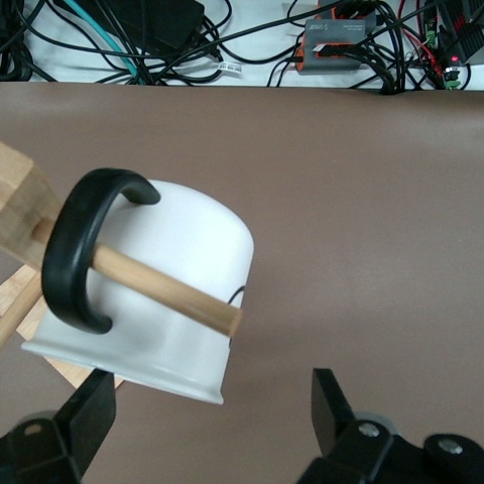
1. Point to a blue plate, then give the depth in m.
blue plate not found
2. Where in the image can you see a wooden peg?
(163,286)
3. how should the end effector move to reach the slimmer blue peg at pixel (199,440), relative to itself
not found
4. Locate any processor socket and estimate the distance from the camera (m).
not in view
